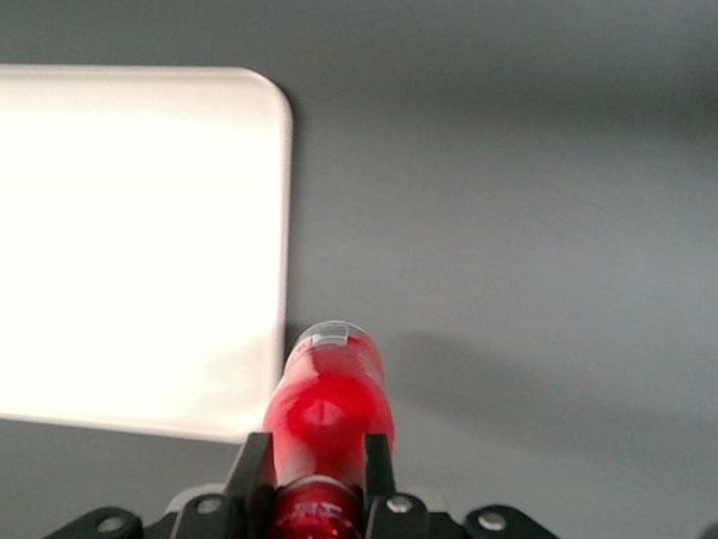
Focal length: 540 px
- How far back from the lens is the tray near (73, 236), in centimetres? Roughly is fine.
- ~40 centimetres
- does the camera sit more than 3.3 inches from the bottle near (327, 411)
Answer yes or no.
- Yes
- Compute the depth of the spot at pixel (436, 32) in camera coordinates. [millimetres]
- ~369 millimetres
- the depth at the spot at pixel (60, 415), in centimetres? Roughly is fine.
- ~41 centimetres
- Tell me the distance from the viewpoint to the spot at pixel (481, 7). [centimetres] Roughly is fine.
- ~37 centimetres
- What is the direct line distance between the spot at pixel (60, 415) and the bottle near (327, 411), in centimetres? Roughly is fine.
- ~33 centimetres
